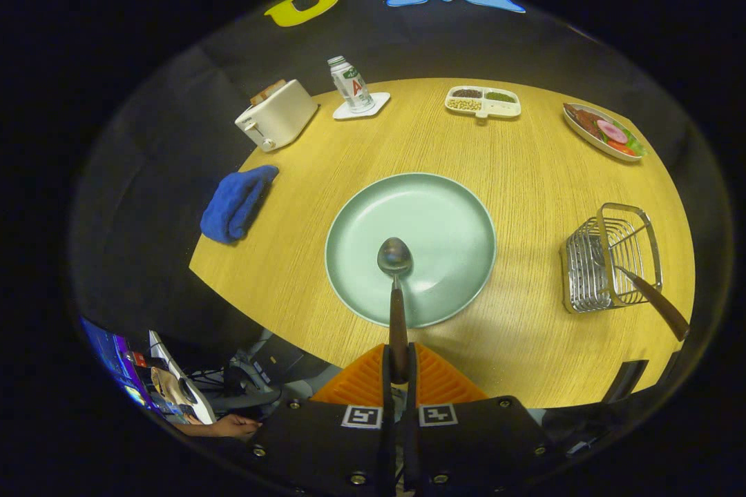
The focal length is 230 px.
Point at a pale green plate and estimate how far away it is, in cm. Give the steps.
Pixel: (452, 207)
Opposite edges: (324, 250), (496, 250)
Size in pixels = 496 - 324 = 172 px
Physical size ≈ 19.7 cm
Distance from the camera = focal length × physical size / size in pixels = 230 × 19.7 / 172 = 26.3 cm
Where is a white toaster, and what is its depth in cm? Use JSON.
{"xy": [276, 114], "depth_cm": 36.7}
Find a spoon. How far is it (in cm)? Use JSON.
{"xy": [395, 257], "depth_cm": 23.4}
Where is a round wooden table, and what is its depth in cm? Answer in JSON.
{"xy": [541, 172], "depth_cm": 25.9}
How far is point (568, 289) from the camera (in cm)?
18.6
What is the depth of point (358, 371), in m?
0.10
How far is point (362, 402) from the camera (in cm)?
7.6
